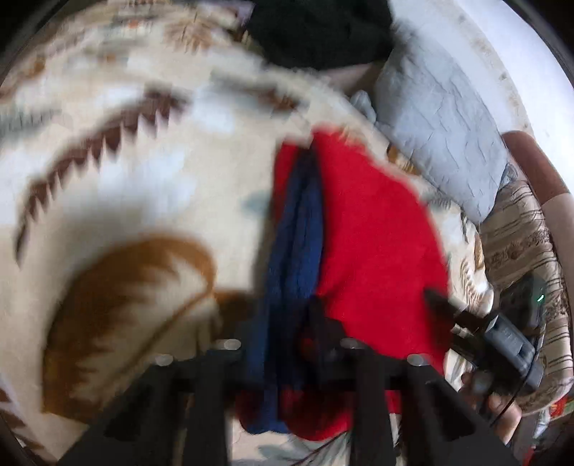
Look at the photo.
In camera coordinates, point [248, 265] has a depth of 143mm.
From the viewpoint of this photo, the red knit garment at pixel [373, 244] is 152mm away.
From the leaf-patterned blanket at pixel [125, 179] to the grey quilted pillow at pixel [441, 118] it is 547mm.
The estimated depth of the leaf-patterned blanket at pixel [125, 179] from the camera is 116mm.
From the viewpoint of this photo, point [320, 207] is 150mm away.
Looking at the grey quilted pillow at pixel [441, 118] and point [108, 240], what sits nearer the lens is point [108, 240].
